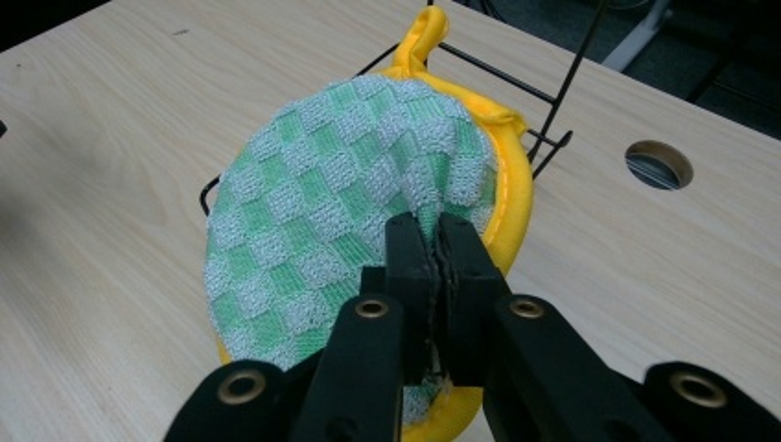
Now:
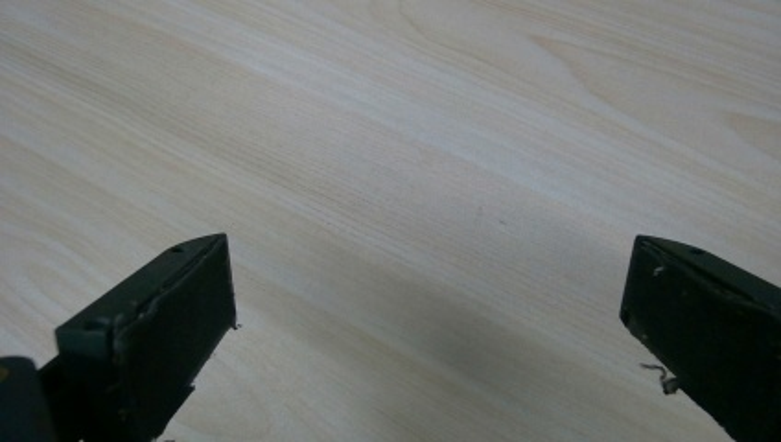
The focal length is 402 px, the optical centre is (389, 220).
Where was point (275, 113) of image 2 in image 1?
out of view
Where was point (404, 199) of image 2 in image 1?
out of view
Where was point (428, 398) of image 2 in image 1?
out of view
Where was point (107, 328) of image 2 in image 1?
on the gripper
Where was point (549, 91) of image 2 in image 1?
out of view
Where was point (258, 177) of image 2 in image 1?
out of view
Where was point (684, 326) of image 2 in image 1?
on the gripper
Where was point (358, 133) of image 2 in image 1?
out of view
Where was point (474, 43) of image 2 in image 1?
out of view
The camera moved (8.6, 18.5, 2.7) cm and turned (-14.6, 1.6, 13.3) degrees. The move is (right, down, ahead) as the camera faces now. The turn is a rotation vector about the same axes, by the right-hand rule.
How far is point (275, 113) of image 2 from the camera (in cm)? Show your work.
In image 1: out of view, so can't triangulate
Estimated depth ≈ 18.3 cm
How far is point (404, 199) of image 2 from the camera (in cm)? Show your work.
In image 1: out of view, so can't triangulate
Estimated depth ≈ 16.6 cm
